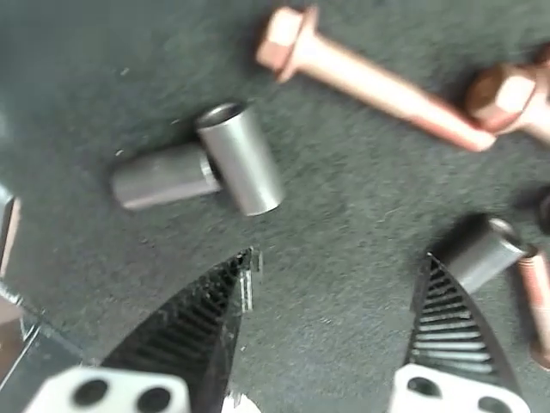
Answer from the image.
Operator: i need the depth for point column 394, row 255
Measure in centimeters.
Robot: Looks like 16.5 cm.
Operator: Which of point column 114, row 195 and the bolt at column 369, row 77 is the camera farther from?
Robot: My answer is point column 114, row 195.
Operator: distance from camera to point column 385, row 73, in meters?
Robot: Roughly 0.118 m.
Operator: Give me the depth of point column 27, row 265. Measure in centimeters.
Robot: Looks like 18.2 cm.
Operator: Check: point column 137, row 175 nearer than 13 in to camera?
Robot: Yes
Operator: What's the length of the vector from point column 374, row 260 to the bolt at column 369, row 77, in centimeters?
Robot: Just about 8.2 cm.
